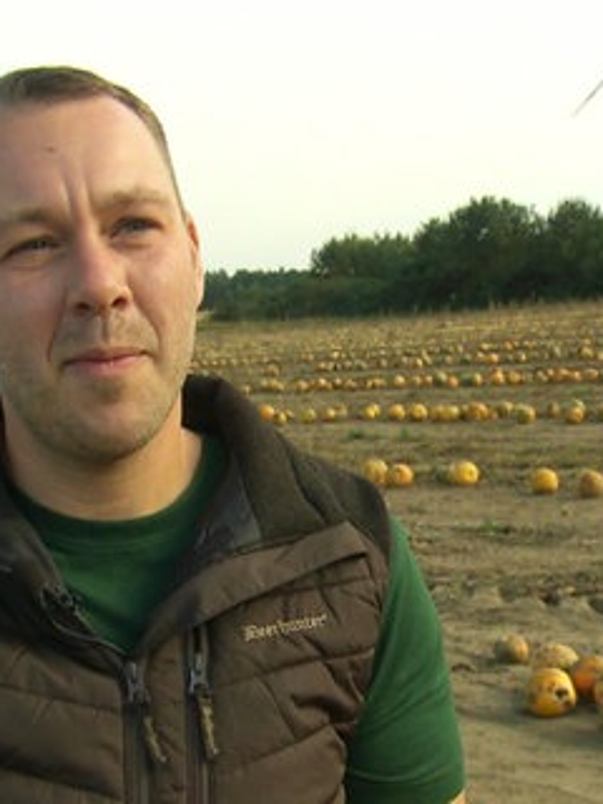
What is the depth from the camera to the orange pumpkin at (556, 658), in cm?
501.8
